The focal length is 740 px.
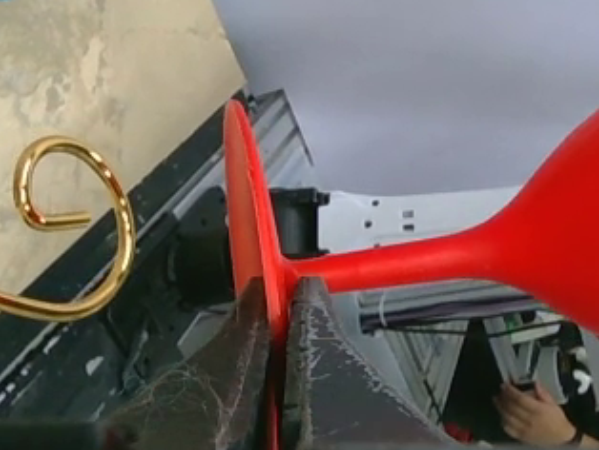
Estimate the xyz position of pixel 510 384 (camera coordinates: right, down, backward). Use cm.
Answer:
(39.3, 29.5, -138.7)

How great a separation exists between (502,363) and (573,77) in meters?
0.799

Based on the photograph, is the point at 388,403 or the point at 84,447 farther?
the point at 388,403

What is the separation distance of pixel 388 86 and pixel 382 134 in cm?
6.0

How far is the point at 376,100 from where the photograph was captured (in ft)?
2.718

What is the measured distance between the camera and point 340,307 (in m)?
0.896

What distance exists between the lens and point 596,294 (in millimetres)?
161

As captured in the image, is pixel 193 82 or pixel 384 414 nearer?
pixel 384 414

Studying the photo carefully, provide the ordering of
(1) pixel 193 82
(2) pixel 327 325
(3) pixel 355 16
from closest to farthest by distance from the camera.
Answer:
(2) pixel 327 325 → (1) pixel 193 82 → (3) pixel 355 16

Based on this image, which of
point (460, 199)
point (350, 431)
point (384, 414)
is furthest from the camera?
point (460, 199)

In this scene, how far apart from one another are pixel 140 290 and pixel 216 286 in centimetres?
5.9

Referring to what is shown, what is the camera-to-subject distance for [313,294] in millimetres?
131

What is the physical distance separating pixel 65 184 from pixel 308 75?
0.366 meters

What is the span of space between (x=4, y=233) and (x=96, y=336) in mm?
104

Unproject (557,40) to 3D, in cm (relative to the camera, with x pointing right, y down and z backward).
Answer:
(26.0, -18.4, -72.2)

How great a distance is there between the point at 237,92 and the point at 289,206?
0.292 meters

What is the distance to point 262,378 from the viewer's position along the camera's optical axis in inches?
3.77

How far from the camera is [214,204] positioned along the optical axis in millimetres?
700

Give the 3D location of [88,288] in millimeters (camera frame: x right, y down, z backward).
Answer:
(-155, 47, -560)

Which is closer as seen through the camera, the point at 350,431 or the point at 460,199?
the point at 350,431

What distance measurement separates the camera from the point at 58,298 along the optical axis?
1.756 ft

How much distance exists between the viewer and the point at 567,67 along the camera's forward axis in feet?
2.404

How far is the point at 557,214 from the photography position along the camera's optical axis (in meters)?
0.161
